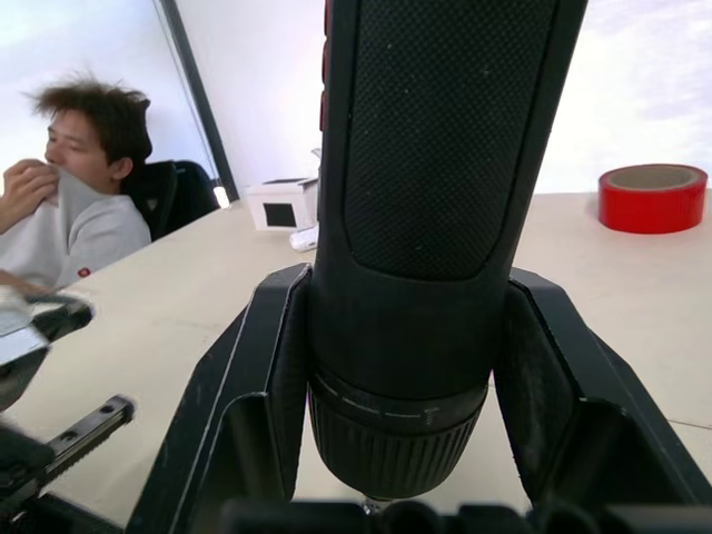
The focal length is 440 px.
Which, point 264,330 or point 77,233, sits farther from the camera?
point 77,233

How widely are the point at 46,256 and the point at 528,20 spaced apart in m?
1.086

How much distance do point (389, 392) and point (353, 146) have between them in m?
0.041

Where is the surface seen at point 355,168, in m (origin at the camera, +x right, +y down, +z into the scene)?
(0.000, -0.014, 0.062)

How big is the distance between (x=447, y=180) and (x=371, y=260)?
0.054 ft

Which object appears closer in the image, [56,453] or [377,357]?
[377,357]

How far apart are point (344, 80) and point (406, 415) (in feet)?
0.182

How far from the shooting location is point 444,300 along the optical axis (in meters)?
0.067

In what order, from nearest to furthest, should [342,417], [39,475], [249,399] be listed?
1. [249,399]
2. [342,417]
3. [39,475]

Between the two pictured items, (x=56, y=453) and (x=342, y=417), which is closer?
(x=342, y=417)

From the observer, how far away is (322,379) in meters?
0.081

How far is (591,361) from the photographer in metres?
0.061

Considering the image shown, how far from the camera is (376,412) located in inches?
3.01

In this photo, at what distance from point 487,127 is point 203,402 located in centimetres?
5.4

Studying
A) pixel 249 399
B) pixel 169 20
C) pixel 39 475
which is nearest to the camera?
pixel 249 399

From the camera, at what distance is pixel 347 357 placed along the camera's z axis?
7.4 centimetres

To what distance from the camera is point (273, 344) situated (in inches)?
2.50

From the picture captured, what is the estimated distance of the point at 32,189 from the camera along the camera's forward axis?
808 mm

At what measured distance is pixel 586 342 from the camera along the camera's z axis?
0.210 feet

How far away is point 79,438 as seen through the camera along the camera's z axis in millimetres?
190

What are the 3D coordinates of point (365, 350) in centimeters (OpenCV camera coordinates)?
(0.1, 1.4, 7.2)

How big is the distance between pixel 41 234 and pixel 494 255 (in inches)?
42.11

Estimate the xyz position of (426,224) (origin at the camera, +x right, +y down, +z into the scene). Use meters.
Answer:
(0.010, -0.006, 0.062)
